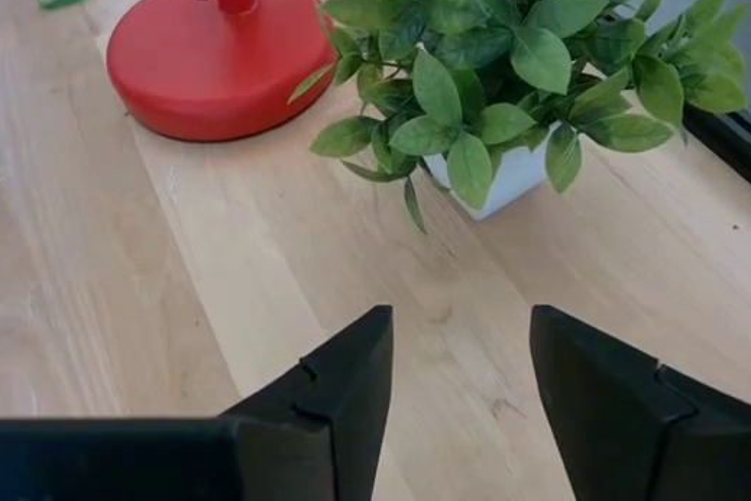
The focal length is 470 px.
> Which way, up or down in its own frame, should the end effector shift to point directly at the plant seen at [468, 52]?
up
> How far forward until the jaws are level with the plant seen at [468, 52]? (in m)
0.063 meters
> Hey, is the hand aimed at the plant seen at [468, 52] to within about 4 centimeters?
no
